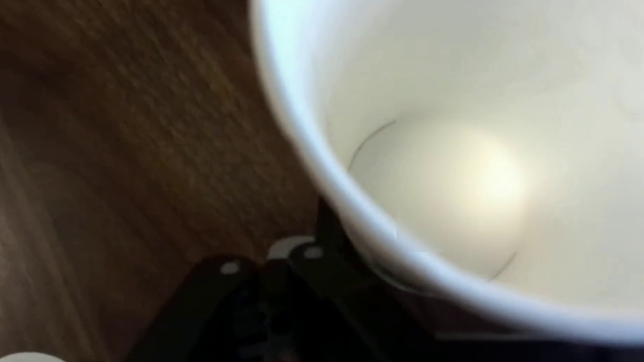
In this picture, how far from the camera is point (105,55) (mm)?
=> Approximately 192 mm
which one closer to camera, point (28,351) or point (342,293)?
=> Point (342,293)
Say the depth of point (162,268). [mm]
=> Approximately 168 mm
